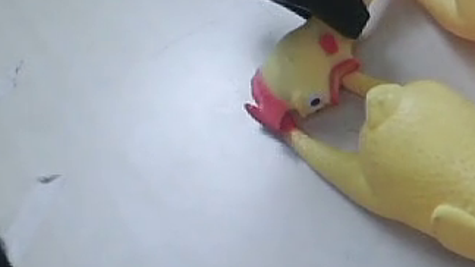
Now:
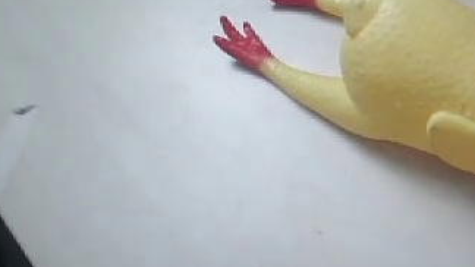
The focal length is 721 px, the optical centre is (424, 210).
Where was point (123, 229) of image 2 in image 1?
out of view
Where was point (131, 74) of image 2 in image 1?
[152, 149]
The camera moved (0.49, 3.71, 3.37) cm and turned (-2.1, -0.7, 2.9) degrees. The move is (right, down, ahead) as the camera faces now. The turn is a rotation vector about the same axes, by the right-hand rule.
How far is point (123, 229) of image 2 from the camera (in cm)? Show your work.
In image 1: out of view, so can't triangulate
Depth by eye ≈ 43.2 cm
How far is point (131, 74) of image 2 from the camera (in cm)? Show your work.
In image 1: (152, 149)
Lens distortion: small
With the camera's turn undone = (152, 149) rotated by (2.1, 0.7, -2.9) degrees = (158, 136)
Parallax in y = 136 - 74 = 62 px
Pixels from centre = 136 - 210 = -74 px
Depth = (focal length × move down - pixels from centre × move ahead) / parallax = (721 × 3.71 - (-74) × 3.37) / 62 = (2674.91 - (-249.38)) / 62 = 2924.29 / 62 = 47.2 cm
